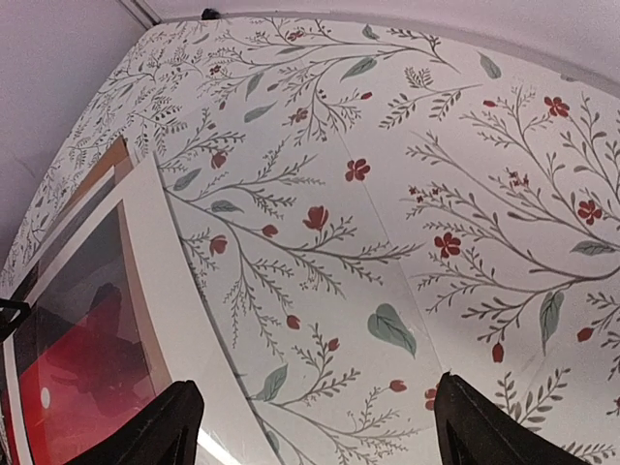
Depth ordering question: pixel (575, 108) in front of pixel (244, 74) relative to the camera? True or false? true
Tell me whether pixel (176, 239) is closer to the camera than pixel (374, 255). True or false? false
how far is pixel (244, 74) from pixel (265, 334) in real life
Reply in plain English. About 23.6 cm.
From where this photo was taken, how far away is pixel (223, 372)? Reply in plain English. About 19.0 cm from the camera.
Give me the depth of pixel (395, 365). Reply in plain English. Close to 15.8 cm.
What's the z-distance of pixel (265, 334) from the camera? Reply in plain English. Estimated at 19.0 cm.
